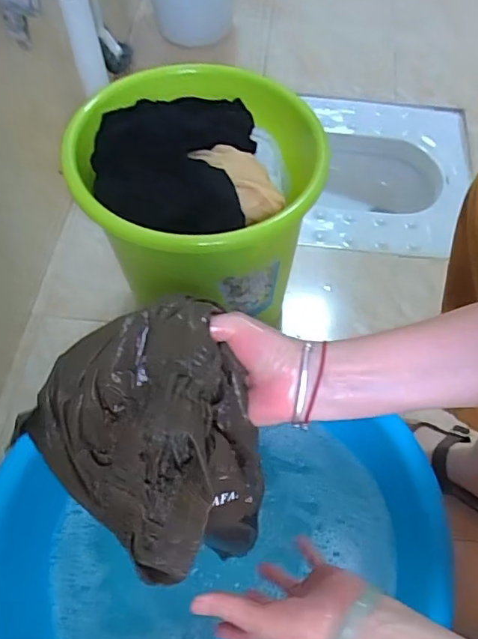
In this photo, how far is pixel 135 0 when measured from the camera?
4.048 ft

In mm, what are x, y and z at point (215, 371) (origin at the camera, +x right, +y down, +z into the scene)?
(-15, 40, 368)

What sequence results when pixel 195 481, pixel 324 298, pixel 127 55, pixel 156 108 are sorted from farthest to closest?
pixel 127 55 → pixel 324 298 → pixel 156 108 → pixel 195 481

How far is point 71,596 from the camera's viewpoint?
0.602m

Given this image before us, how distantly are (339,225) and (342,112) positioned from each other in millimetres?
330

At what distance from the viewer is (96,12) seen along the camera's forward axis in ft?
3.338

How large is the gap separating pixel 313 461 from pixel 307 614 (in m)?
0.321

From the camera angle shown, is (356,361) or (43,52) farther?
(43,52)

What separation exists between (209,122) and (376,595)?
1.894 ft

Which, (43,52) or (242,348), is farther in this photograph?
(43,52)

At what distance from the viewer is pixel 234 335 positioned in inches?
14.97

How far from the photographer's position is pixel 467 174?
1117mm

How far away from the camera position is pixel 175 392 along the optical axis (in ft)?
1.073

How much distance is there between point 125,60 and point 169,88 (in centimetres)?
43.3

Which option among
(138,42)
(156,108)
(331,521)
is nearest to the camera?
(331,521)

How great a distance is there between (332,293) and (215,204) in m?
0.385

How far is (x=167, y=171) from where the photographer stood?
62.8 cm

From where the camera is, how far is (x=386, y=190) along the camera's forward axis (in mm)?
1189

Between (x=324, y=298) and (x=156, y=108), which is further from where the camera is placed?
(x=324, y=298)

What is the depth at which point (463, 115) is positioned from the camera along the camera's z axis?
116.3 centimetres

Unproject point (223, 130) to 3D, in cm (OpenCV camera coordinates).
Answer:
(-1.5, -22.7, 69.6)

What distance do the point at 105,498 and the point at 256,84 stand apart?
1.806 feet

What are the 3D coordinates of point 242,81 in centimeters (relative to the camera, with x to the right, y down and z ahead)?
(1.0, -29.8, 72.5)
